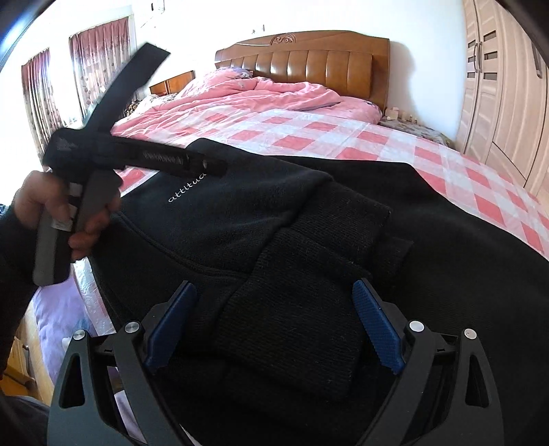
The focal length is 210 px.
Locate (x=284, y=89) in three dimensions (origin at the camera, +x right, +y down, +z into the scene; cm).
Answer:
(5.5, -94.2, 122.0)

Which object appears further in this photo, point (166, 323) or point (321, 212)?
point (321, 212)

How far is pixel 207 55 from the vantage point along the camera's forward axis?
182.9cm

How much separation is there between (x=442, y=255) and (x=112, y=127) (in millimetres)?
263

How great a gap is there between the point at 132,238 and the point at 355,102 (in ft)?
4.641

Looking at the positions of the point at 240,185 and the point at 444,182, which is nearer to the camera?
the point at 240,185

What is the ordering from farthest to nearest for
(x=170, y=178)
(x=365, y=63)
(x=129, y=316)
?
(x=365, y=63) → (x=170, y=178) → (x=129, y=316)

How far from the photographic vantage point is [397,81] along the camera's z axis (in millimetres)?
1122

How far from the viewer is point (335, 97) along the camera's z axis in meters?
1.082

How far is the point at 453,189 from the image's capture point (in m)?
0.222

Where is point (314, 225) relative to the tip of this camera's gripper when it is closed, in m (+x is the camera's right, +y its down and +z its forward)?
(0.023, -0.038, 0.006)

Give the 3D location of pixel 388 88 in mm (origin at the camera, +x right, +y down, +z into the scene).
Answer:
(864, -1075, 1204)

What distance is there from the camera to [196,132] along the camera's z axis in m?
0.474

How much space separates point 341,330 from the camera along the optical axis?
0.091 meters

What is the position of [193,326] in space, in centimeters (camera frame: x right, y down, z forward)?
(-4.2, 5.0, 9.3)

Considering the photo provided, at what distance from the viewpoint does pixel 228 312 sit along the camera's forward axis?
9.8 centimetres

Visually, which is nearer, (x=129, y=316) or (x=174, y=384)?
(x=174, y=384)

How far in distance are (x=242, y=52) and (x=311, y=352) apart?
2334mm

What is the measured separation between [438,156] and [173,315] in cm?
44.4

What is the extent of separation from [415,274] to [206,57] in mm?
2878

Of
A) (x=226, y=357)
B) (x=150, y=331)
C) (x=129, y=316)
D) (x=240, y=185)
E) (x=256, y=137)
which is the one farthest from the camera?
(x=256, y=137)

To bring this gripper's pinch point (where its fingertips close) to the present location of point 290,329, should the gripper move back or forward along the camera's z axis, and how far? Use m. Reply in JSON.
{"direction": "back", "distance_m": 0.037}

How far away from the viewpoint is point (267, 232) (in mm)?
132

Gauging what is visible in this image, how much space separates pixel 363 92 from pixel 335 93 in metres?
0.280

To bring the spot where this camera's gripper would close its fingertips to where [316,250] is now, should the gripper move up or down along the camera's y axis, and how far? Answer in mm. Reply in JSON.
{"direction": "up", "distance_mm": 24}

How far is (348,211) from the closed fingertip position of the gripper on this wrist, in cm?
6.8

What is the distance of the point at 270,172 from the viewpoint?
7.46 inches
